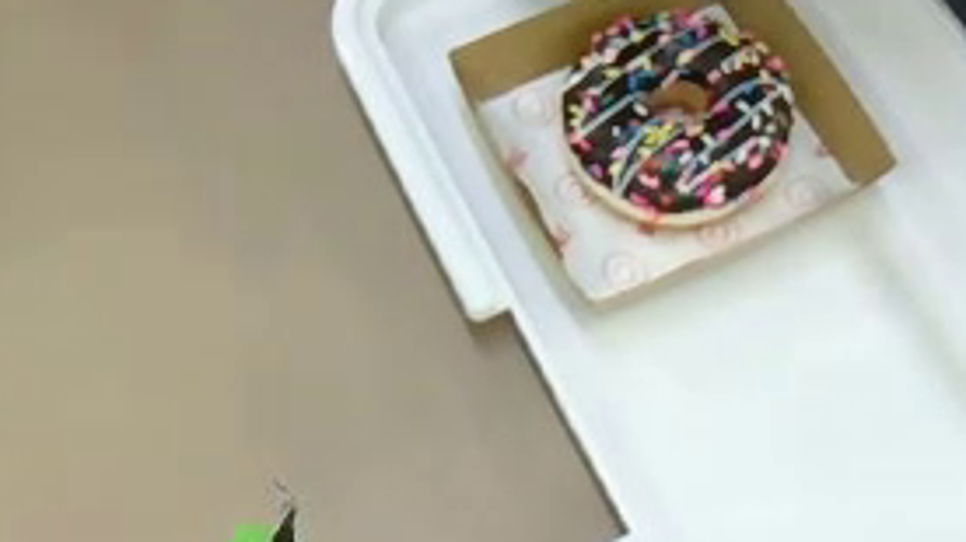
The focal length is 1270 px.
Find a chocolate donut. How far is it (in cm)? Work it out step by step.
Location: (677, 103)
Edge pixels: (561, 118), (792, 118)
Apparent span = 792 - 561 = 231 px
Physical span ~ 9.2 cm
Depth = focal length * physical span / apparent span = 1270 * 9.2 / 231 = 50.6 cm
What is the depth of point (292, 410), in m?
0.474
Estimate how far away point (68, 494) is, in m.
0.450
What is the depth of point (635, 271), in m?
0.489
